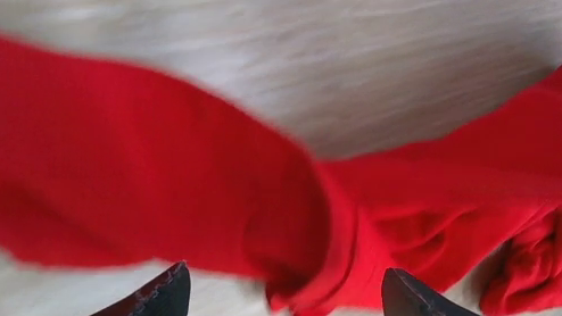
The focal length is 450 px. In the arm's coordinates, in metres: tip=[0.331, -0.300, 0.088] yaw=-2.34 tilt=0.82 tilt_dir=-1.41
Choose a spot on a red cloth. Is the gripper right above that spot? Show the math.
Red cloth: at (84, 161)
Where the gripper would land: (222, 234)
Error right in the image ~ -0.050 m
Error up in the image ~ 0.035 m
Image right, in the arm's axes = (cos(yaw), sin(yaw)) = (cos(-2.34), sin(-2.34)) = (-0.696, -0.718)
Image up, in the arm's axes = (-sin(yaw), cos(yaw)) = (0.718, -0.696)
Move = error right * image right + error up * image up = -0.050 * (-0.696, -0.718) + 0.035 * (0.718, -0.696) = (0.060, 0.012) m
New position = tip + move = (0.331, -0.300) + (0.060, 0.012) = (0.391, -0.288) m
Distance to move = sqrt(0.060**2 + 0.012**2) = 0.061 m
Lined up (within 0.02 m)? 0.061 >= 0.02, so no
